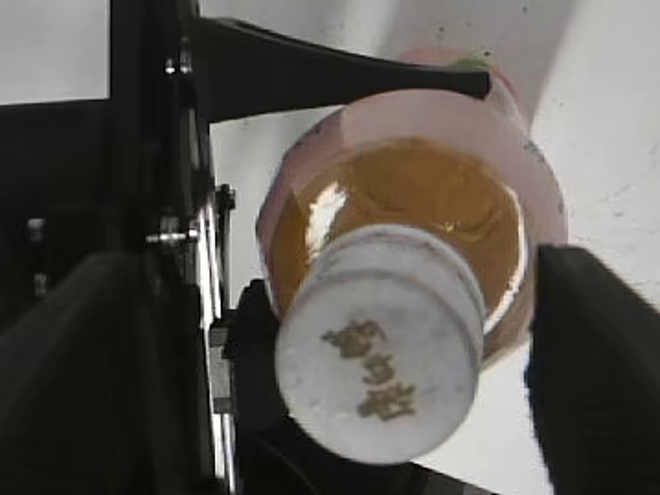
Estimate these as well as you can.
How much further along its pointing direction must the tool tip go to reach the level of the bottle at (386,276)? [centimeters] No need to be exact.
=> 1 cm
Give me the in-plane correction for aiming the gripper at the small white cap at (379,350). [centimeters] No need to be exact.
=> 1 cm right, then 1 cm down
